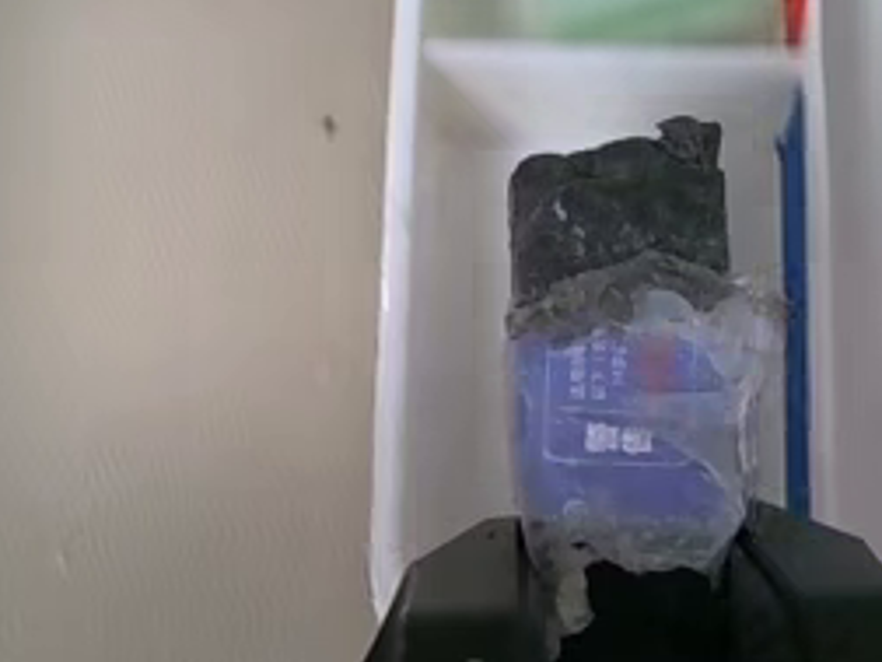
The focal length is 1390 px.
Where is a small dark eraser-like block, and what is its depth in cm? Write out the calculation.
Position in the image: (624, 201)
Edges: (511, 227), (722, 194)
Span in the image = √((722 - 511)² + (227 - 194)²) = 214 px
True span ≈ 1.5 cm
Depth = focal length × true span / span in the image = 1390 × 1.5 / 214 = 9.7 cm
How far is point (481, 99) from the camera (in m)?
0.143
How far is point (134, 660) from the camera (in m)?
0.139
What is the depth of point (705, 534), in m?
0.089
